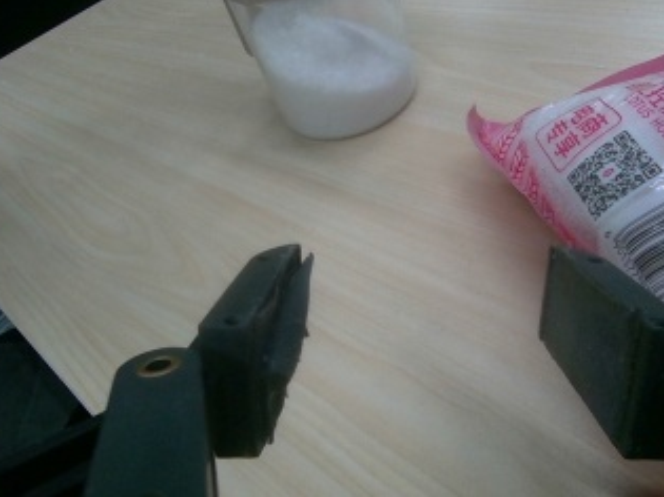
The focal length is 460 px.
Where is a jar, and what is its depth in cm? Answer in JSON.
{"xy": [323, 38], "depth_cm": 20.2}
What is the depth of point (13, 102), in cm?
40.0
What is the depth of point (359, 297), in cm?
17.7
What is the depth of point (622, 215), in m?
0.119
